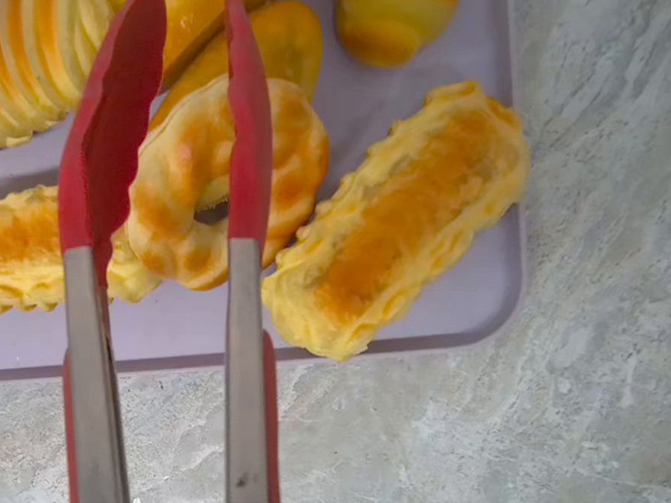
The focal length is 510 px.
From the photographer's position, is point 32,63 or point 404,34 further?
point 404,34

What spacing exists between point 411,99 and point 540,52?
2.58 inches

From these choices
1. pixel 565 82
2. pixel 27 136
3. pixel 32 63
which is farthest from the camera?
pixel 565 82

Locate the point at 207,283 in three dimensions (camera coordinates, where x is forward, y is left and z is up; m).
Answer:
(0.264, 0.068, -0.015)

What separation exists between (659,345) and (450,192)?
0.138 m

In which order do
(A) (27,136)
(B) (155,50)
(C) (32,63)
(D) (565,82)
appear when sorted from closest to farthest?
(B) (155,50)
(C) (32,63)
(A) (27,136)
(D) (565,82)

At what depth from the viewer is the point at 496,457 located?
29.9 centimetres

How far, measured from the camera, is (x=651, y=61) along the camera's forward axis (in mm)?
335

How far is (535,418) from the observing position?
30.4 cm

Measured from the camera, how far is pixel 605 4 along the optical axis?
0.338 meters

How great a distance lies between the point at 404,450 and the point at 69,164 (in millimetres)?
245

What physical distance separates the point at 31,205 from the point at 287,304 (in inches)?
5.91

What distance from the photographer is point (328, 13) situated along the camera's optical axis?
0.326m

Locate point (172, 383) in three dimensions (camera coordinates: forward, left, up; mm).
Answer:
(288, 97, -73)

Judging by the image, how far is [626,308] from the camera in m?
0.316

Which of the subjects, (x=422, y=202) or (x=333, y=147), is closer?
(x=422, y=202)

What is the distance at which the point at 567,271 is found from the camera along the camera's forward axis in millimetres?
316

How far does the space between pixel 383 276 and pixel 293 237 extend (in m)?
0.051

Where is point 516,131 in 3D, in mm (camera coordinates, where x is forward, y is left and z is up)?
(284, -76, 47)

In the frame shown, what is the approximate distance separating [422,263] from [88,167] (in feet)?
0.605

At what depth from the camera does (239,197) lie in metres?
0.108

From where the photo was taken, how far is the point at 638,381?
0.311 m

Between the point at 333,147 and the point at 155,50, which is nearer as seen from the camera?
the point at 155,50
